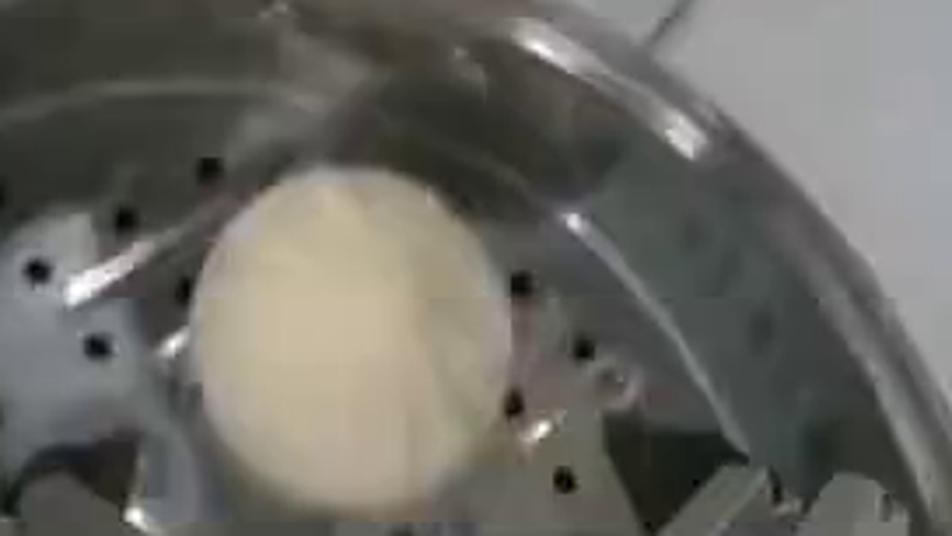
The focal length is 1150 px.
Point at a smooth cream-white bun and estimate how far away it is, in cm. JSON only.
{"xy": [351, 317], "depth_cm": 23.8}
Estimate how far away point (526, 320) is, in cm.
29.2
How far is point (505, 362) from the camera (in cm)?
25.1
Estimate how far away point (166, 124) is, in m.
0.288
